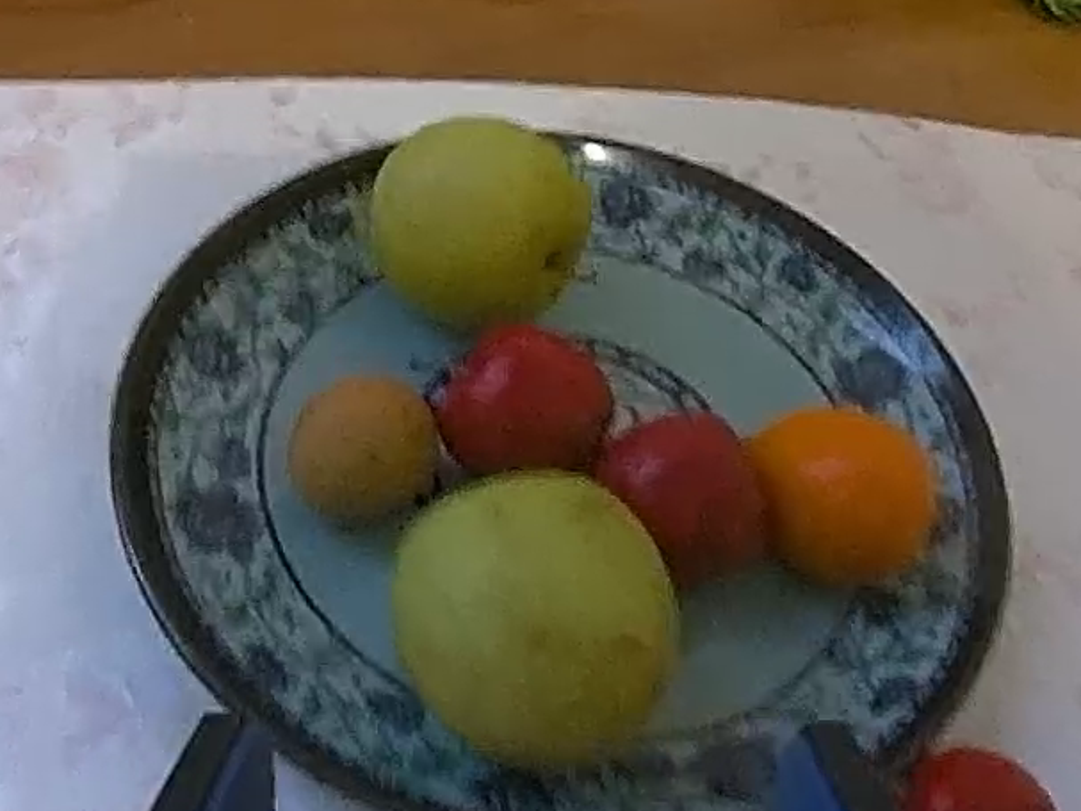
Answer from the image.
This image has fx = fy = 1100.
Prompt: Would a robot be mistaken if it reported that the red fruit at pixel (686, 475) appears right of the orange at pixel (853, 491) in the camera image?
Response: yes

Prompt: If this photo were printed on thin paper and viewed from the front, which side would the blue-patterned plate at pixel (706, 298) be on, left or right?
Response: right

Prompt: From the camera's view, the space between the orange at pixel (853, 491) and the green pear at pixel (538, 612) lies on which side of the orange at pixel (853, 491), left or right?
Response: left

